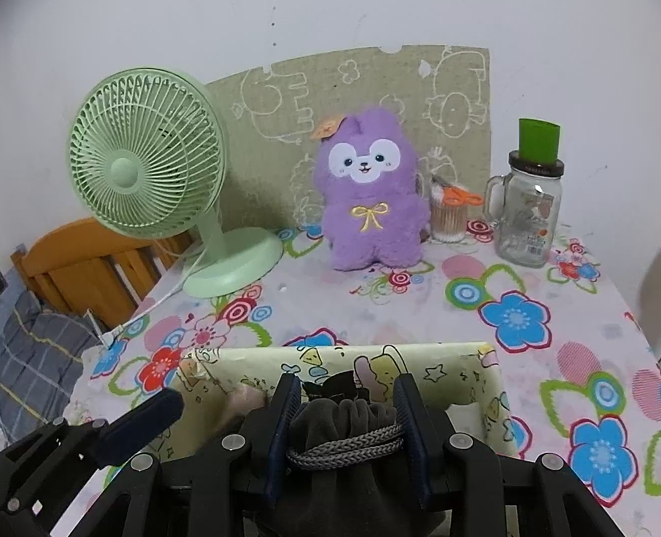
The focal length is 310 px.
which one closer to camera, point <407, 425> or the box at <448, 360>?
point <407, 425>
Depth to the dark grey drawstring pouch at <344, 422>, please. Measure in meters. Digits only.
0.085
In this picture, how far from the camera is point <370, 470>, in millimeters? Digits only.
74
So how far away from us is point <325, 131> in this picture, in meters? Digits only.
0.403
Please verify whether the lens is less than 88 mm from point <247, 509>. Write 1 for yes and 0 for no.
1
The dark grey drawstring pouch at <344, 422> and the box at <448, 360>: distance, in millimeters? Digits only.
97
